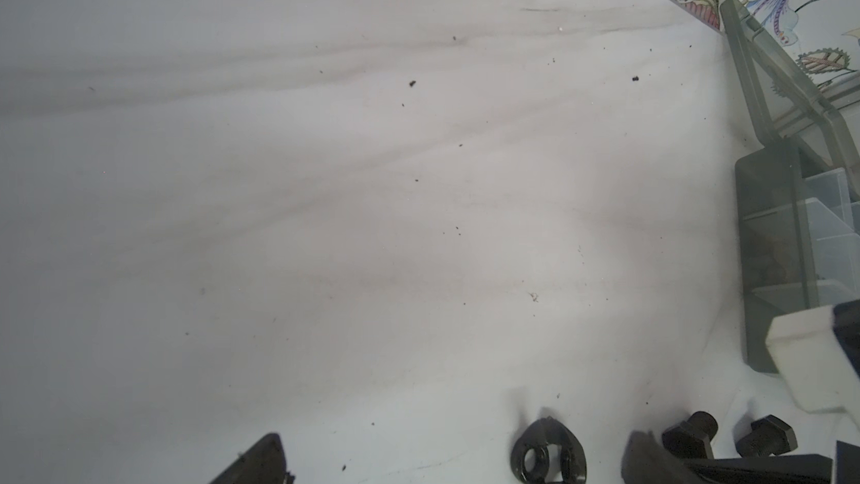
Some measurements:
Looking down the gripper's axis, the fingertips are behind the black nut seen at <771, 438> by 10.7 cm.
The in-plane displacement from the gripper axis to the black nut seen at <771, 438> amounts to 23.1 cm to the right and 13.7 cm down.
